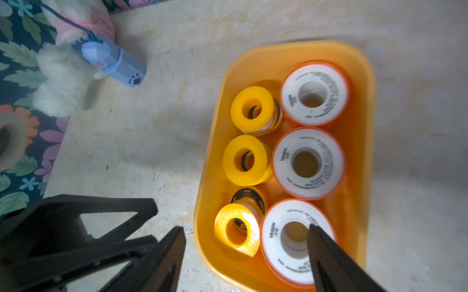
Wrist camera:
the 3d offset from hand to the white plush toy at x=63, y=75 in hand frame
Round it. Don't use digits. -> Left thirty-one centimetres / up six centimetres / forward twenty-four centimetres
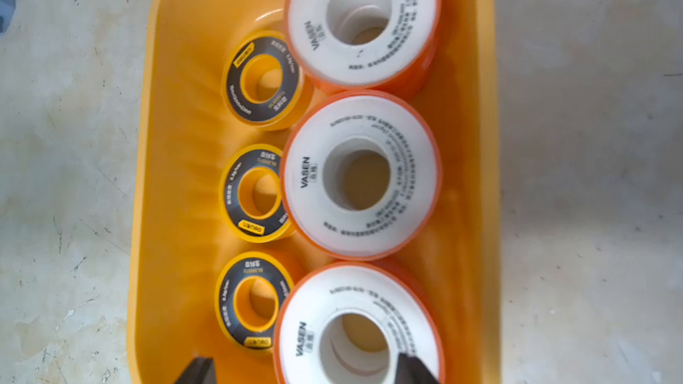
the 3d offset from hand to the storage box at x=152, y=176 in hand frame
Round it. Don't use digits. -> Left seven centimetres / up one centimetre / forward ten centimetres
